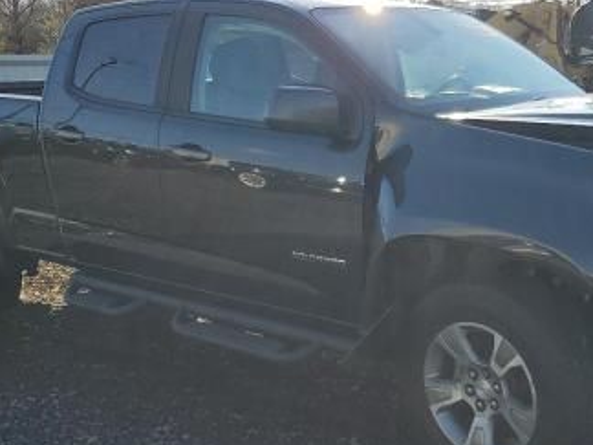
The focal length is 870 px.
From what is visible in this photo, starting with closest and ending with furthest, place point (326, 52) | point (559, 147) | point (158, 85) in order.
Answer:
point (559, 147)
point (326, 52)
point (158, 85)

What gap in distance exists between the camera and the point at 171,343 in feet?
18.4

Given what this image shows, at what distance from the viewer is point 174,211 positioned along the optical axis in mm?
4545

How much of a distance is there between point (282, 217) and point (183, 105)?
0.93 meters

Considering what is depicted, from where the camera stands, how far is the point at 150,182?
15.3 feet

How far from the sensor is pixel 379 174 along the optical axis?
3670 millimetres

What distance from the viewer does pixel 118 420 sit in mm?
4389

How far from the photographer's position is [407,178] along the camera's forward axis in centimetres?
357

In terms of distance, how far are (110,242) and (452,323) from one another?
2335 mm

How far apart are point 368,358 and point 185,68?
1.85 meters

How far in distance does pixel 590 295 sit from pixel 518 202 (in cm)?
44

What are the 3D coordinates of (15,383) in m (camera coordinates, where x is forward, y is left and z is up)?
(5.00, 1.58, -0.91)

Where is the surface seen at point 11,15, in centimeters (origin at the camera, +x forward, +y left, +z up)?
(4883, 1532, 1114)

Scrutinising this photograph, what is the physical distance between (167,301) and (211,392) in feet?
1.80

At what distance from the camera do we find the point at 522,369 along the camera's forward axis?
327 centimetres

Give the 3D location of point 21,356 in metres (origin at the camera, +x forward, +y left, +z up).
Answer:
(5.48, 1.70, -0.83)

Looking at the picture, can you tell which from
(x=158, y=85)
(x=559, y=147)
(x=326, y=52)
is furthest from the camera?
(x=158, y=85)

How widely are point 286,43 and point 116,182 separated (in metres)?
1.32

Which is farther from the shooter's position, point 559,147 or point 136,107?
point 136,107

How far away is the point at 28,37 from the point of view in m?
48.5

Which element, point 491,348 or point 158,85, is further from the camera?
point 158,85

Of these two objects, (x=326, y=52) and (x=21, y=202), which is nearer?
(x=326, y=52)

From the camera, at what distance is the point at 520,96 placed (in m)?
4.22
